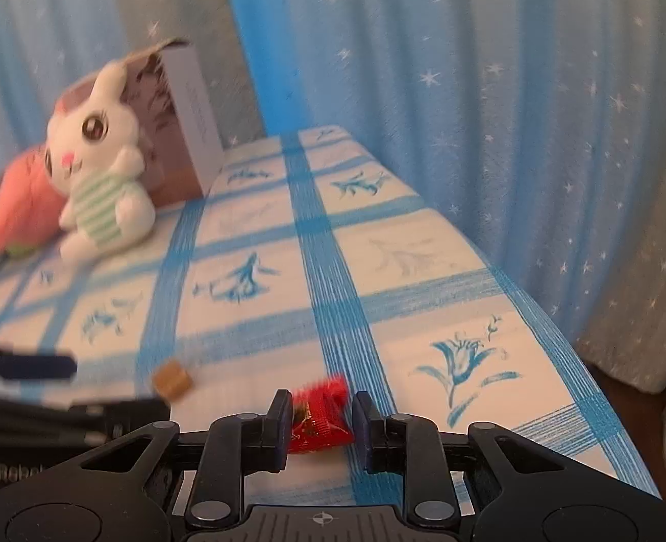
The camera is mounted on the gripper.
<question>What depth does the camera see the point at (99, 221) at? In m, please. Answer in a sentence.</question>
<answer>The camera is separated from the point at (99, 221) by 0.314 meters.</answer>
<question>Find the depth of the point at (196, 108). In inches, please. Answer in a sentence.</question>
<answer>The range from the camera to the point at (196, 108) is 16.4 inches.</answer>
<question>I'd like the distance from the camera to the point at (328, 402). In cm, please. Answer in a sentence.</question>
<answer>The point at (328, 402) is at a depth of 13.5 centimeters.</answer>
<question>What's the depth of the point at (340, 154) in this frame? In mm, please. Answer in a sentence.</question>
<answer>In this image, the depth of the point at (340, 154) is roughly 445 millimeters.</answer>
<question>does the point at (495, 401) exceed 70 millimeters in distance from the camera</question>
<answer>Yes</answer>
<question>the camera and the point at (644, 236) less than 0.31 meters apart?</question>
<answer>No</answer>
